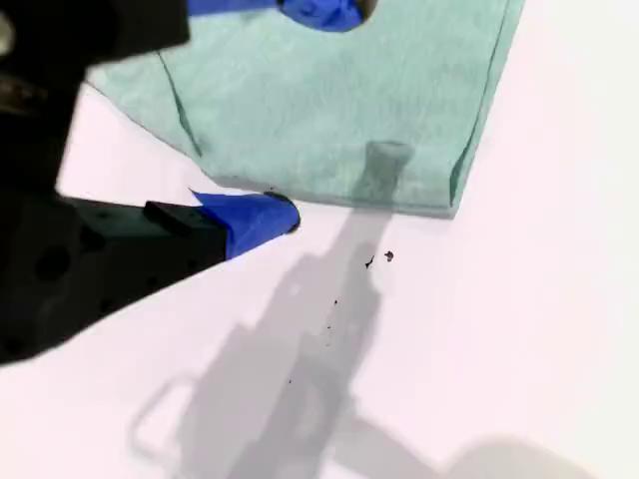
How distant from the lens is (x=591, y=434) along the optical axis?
10.6 cm

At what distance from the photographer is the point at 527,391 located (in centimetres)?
11.5

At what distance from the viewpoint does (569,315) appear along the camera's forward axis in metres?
0.116

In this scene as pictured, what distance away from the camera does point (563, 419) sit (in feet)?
0.360

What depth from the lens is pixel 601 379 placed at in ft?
0.357

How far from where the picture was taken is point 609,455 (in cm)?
10.4

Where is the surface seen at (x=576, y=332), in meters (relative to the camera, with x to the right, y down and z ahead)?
(0.061, 0.029, 0.114)

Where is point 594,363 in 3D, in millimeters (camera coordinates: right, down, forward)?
(63, 37, 110)

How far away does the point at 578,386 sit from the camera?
110 mm

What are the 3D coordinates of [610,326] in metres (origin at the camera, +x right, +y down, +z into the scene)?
(0.068, 0.027, 0.111)

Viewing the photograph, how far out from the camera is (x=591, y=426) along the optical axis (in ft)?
0.351

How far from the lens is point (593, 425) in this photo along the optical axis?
0.350 feet
